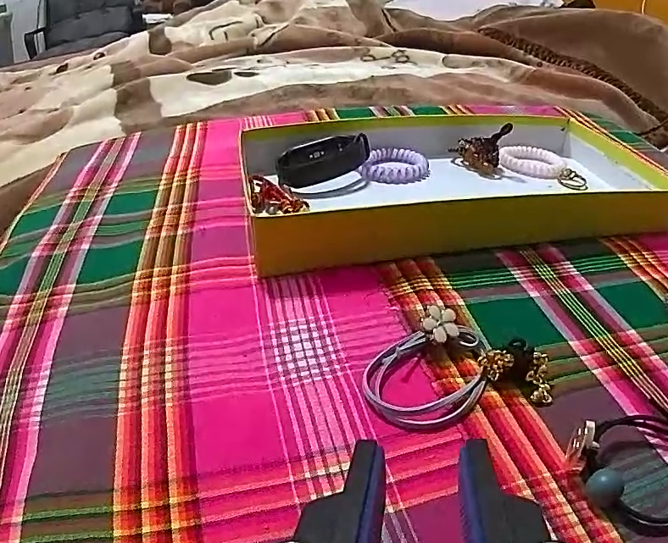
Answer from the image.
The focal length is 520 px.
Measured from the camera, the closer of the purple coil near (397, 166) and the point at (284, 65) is the purple coil near (397, 166).
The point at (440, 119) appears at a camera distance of thirty-nine centimetres.
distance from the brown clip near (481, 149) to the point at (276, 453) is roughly twenty-eight centimetres
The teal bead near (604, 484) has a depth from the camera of fourteen centimetres.
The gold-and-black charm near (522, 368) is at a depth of nineteen centimetres.
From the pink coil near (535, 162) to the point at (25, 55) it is two hundred forty-five centimetres.
